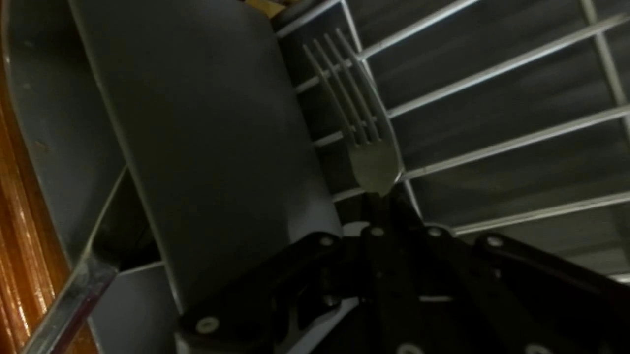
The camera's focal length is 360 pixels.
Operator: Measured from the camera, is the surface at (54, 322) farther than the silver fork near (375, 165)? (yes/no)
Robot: no
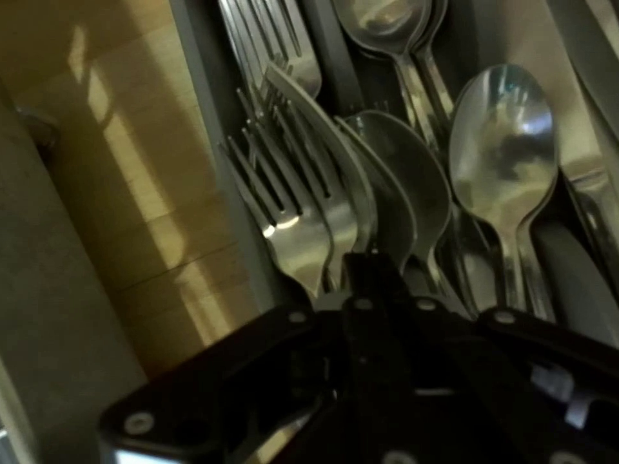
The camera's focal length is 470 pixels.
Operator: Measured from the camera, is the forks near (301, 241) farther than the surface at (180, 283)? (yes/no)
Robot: no
